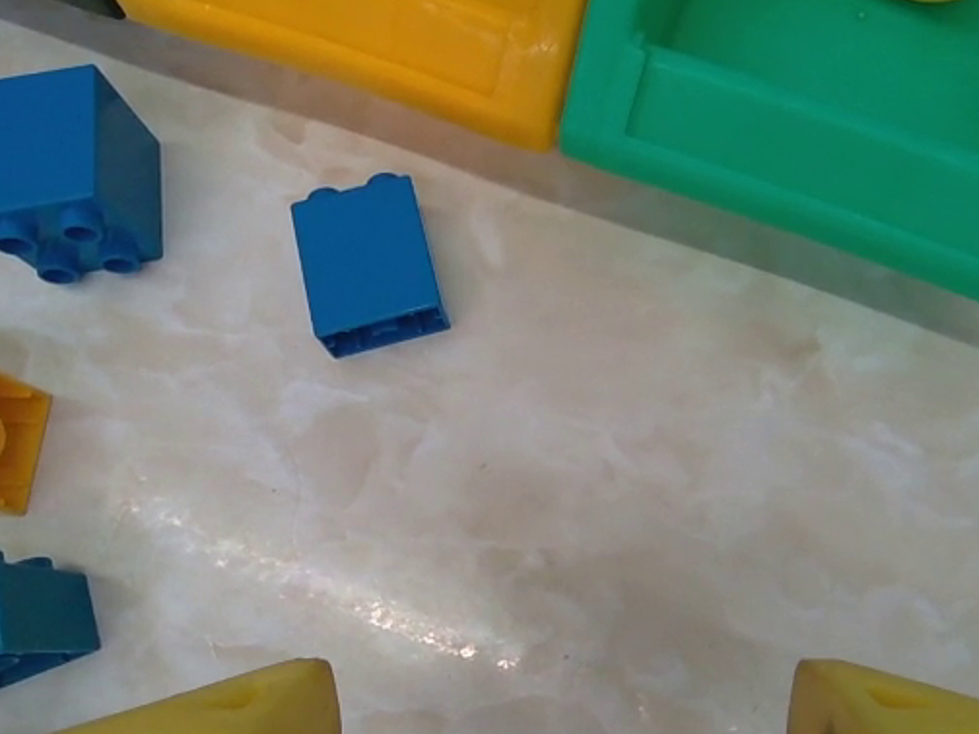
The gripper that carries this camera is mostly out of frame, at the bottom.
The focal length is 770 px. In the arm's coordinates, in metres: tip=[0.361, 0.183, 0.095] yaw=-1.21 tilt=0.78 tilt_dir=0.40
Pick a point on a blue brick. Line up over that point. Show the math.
Blue brick: at (61, 160)
Spot straight below the gripper: (577, 686)
Gap right in the image ≈ -0.120 m
Gap up in the image ≈ 0.118 m
Image right, in the arm's axes = (cos(yaw), sin(yaw)) = (cos(-1.21), sin(-1.21)) = (0.353, -0.936)
Image up, in the arm's axes = (-sin(yaw), cos(yaw)) = (0.936, 0.353)
Move = gap right · image right + gap up · image up = -0.120 · (0.353, -0.936) + 0.118 · (0.936, 0.353) = (0.068, 0.154) m
Target = tip + move = (0.361, 0.183) + (0.068, 0.154) = (0.429, 0.337) m
Length of the move = √(0.068² + 0.154²) = 0.168 m
Lined up before the move (within 0.02 m)? 0.168 ≥ 0.02, so no
